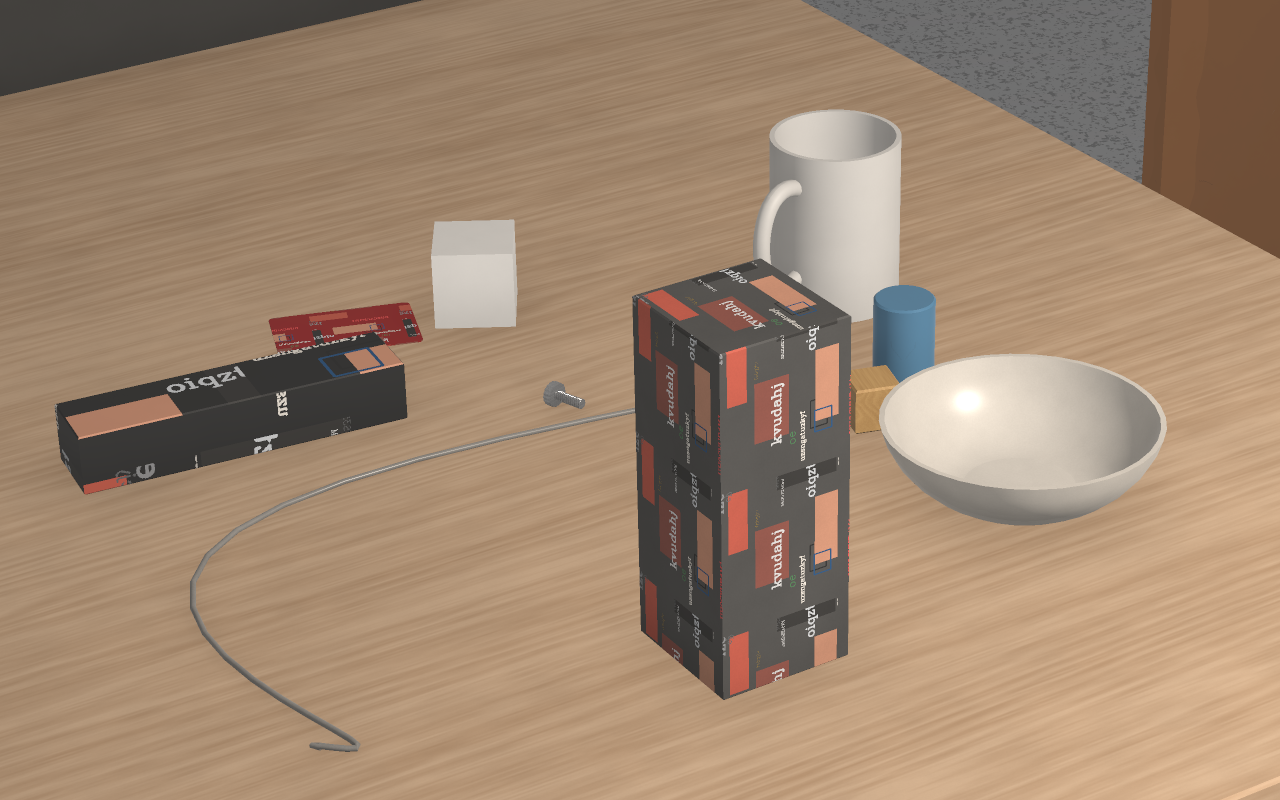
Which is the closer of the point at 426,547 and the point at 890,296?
the point at 426,547

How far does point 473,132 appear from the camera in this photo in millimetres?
2181

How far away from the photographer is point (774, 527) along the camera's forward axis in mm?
1529

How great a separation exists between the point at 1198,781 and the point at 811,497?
0.737 ft

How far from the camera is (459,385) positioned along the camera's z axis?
1.854 metres

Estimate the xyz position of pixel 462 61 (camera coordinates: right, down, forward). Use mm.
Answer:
(-127, -242, 2295)

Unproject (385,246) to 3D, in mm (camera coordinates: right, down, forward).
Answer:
(-160, -97, 2023)

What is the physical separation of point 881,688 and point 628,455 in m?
0.270

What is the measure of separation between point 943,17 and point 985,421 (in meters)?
2.986

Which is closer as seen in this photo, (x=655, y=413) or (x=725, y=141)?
(x=655, y=413)

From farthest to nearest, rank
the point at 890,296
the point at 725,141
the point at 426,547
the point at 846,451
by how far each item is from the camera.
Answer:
1. the point at 725,141
2. the point at 890,296
3. the point at 426,547
4. the point at 846,451

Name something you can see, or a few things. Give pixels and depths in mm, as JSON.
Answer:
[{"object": "mug", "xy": [834, 206], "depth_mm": 1878}]

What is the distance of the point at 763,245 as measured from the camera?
1868 millimetres

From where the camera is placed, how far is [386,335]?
191.1 cm

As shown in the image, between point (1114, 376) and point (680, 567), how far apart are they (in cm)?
32.2

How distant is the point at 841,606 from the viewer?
1.574 m

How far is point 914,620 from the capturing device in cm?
161.8

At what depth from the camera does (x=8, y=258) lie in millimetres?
2020
